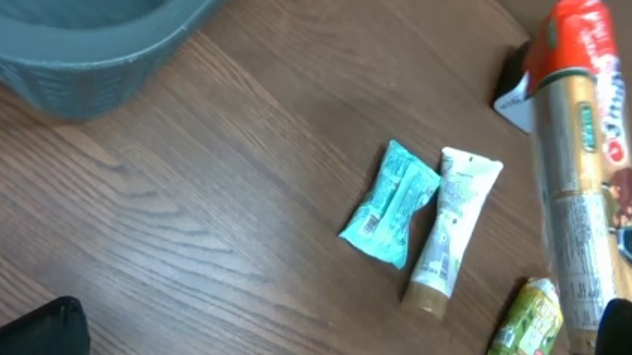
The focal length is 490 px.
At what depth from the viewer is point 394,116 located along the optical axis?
594mm

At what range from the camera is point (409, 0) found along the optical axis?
635mm

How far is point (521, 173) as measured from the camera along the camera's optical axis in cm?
66.7

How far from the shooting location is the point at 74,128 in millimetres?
450

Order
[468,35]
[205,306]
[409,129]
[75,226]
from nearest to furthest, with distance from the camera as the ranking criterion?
1. [75,226]
2. [205,306]
3. [409,129]
4. [468,35]

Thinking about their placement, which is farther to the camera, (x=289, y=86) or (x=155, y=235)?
(x=289, y=86)

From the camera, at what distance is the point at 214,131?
0.50m

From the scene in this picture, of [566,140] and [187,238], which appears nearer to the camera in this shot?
[566,140]

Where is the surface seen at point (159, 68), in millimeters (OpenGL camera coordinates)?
(-156, 110, -488)

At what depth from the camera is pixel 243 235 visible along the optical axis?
496 millimetres

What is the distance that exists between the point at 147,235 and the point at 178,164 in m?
0.07

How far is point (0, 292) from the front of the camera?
0.41m

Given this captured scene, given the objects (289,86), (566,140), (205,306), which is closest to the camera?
(566,140)

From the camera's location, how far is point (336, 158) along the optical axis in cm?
55.2

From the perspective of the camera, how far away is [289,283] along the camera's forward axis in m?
0.51

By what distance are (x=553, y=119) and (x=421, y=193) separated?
0.834 ft

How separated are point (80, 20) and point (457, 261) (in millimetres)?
464

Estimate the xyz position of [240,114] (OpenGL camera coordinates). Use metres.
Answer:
(-0.079, 0.067, -0.515)

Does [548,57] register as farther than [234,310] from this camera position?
No

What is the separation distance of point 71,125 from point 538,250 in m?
0.59

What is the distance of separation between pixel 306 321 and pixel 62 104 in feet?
1.00

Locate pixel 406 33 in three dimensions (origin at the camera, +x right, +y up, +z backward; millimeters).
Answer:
(119, 188, -624)

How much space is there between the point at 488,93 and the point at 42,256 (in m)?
0.56
